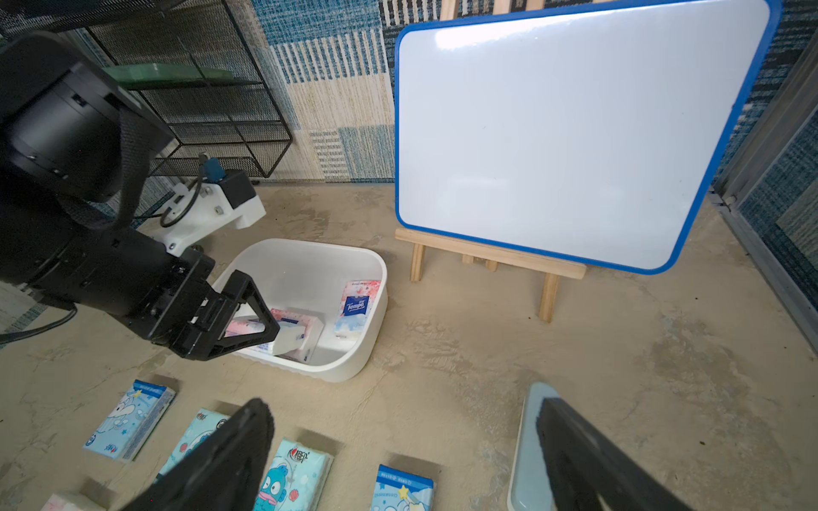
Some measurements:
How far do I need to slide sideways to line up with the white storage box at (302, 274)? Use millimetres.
left by 171 millimetres
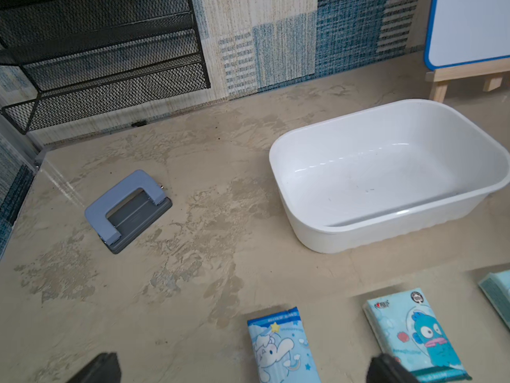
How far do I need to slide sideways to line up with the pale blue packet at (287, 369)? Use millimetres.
right by 35 millimetres
